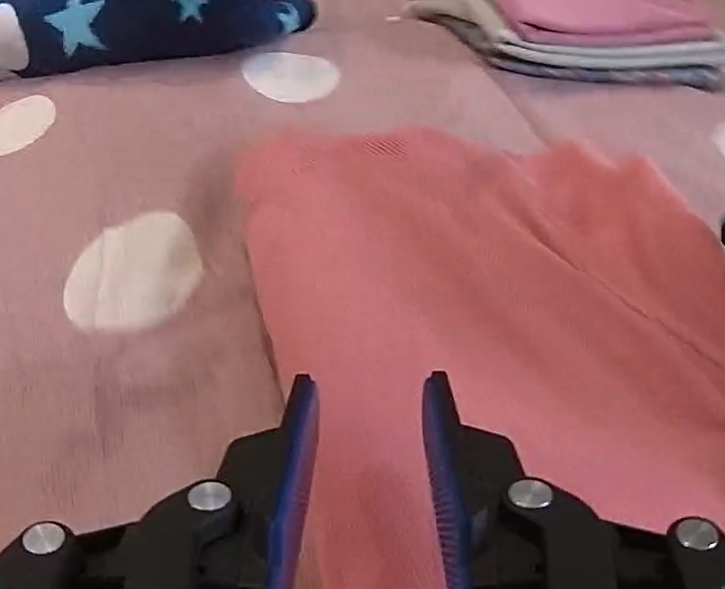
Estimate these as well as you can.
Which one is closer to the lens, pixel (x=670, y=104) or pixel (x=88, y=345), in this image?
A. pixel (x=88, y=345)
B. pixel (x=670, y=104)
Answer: A.
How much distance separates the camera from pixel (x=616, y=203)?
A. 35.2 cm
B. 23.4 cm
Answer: B.
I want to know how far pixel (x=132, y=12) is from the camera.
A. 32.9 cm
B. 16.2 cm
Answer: A.
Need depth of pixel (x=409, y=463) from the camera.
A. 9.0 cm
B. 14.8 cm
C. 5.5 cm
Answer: B.
